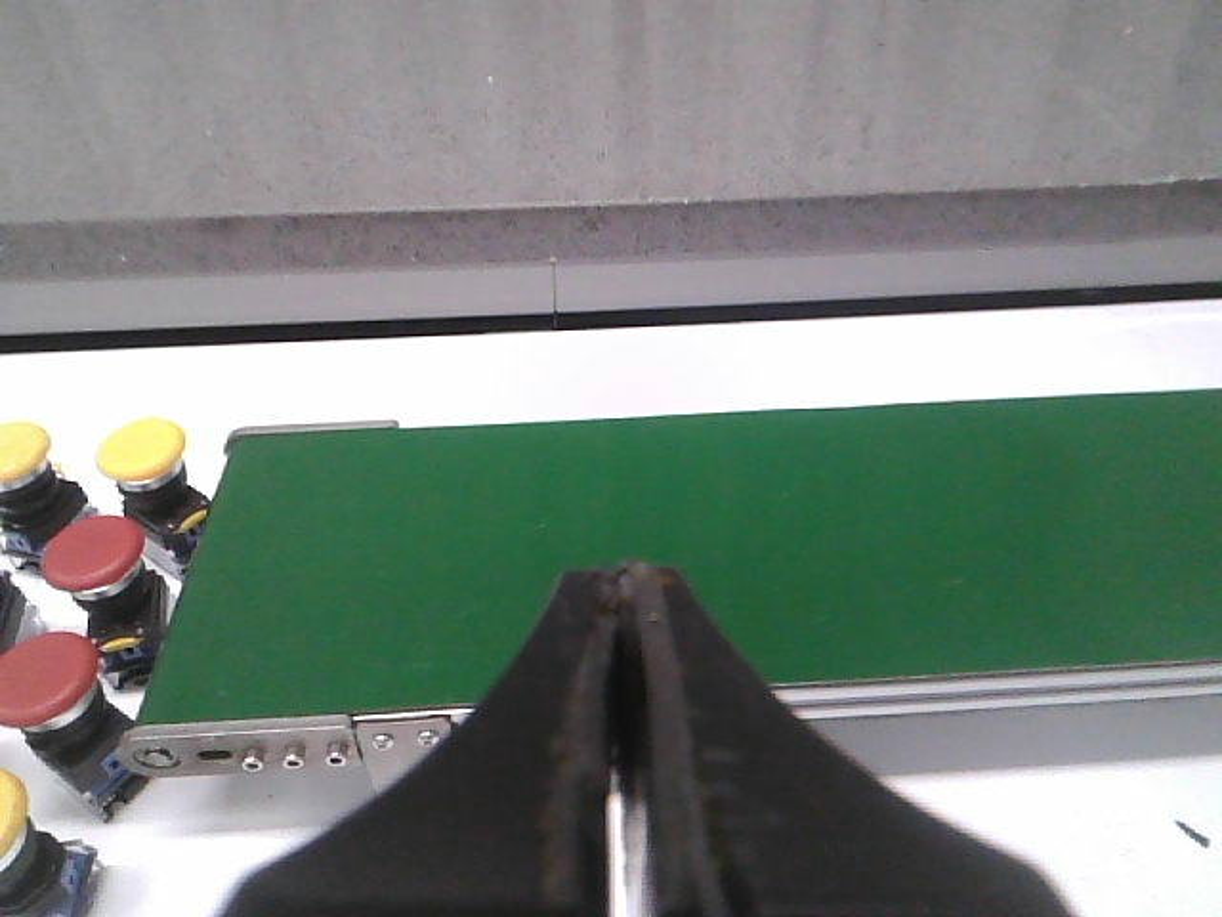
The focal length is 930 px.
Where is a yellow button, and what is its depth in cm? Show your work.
Location: (142, 449)
Endpoints: (98, 450), (182, 450)
Apparent span = 182 - 98 = 84 px
Real span ~ 3.8 cm
Depth = focal length * real span / apparent span = 930 * 3.8 / 84 = 42.1 cm
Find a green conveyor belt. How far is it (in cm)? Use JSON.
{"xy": [375, 572], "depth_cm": 38.0}
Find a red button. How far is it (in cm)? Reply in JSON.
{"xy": [48, 669], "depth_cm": 33.9}
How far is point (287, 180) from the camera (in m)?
0.566
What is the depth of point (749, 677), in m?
0.089
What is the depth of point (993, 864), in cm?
6.1
